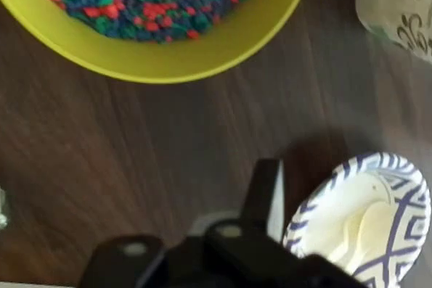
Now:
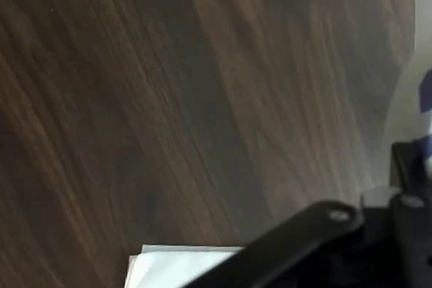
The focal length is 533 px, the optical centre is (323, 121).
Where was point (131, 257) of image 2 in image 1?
hidden
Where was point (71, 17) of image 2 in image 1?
[289, 105]
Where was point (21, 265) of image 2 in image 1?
hidden
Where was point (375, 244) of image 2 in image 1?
on the gripper
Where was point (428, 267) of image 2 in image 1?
on the gripper
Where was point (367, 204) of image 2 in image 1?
on the gripper
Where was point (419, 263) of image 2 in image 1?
on the gripper
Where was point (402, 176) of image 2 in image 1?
on the gripper
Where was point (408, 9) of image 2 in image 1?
out of view
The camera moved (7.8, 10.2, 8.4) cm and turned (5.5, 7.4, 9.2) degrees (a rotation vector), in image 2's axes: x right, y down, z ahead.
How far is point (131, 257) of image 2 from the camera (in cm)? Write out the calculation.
In image 1: hidden, so can't triangulate
Depth by eye: about 38.6 cm
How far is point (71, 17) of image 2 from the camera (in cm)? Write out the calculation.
In image 1: (289, 105)
Lens distortion: small
Without the rotation = (289, 105) rotated by (-5.5, -7.4, -9.2) degrees = (221, 168)
Shift in y = 168 - 17 = 151 px
Pixels from centre = 168 - 121 = 47 px
Depth = (focal length * move down - pixels from centre * move ahead) / shift = (533 * 10.2 - 47 * 8.4) / 151 = (5436.6 - 394.8) / 151 = 5041.8 / 151 = 33.4 cm
